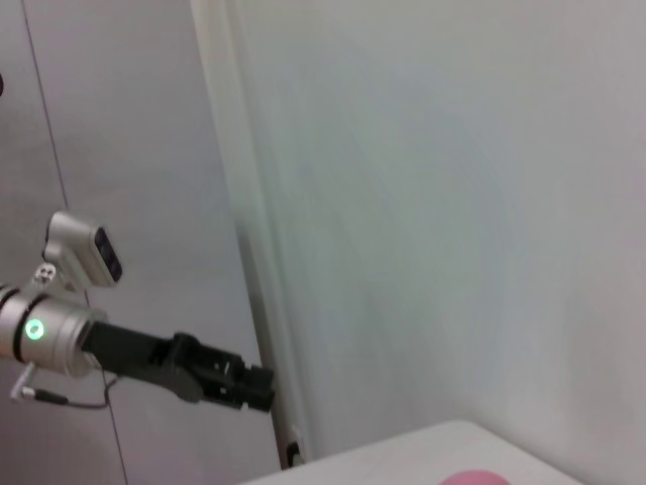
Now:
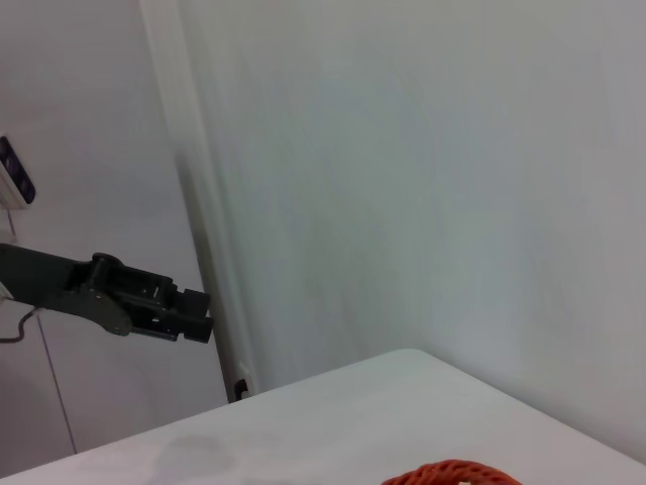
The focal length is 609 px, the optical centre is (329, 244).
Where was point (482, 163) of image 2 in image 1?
[524, 244]
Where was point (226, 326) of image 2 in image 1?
[280, 389]
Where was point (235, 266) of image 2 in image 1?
[289, 330]
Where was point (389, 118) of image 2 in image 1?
[435, 199]
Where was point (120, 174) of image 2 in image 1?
[185, 243]
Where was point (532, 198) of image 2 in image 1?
[572, 279]
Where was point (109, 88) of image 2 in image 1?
[178, 165]
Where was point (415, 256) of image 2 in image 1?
[463, 328]
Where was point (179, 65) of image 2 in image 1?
[241, 142]
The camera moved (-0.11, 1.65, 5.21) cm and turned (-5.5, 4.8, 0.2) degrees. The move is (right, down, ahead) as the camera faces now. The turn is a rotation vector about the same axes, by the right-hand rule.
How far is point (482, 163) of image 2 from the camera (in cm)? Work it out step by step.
Same point in image 1: (524, 244)
Lens distortion: small
Without the rotation = (524, 244) rotated by (5.5, -4.8, -0.2) degrees = (470, 185)
Shift in y = 185 − 163 = 22 px
Pixels from centre = 185 − 244 = -59 px
Depth = (focal length × move down − pixels from centre × move ahead) ÷ shift = (609 × 1.65 − (-59) × 5.21) ÷ 22 = (1004.85 − (-307.39)) ÷ 22 = 1312.24 ÷ 22 = 59.6 cm
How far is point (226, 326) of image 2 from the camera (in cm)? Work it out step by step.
Same point in image 1: (280, 389)
Lens distortion: small
Without the rotation = (280, 389) rotated by (5.5, -4.8, -0.2) degrees = (230, 330)
Shift in x = 230 − 226 = 4 px, too small to triangulate
Estimated depth ≈ 162.4 cm
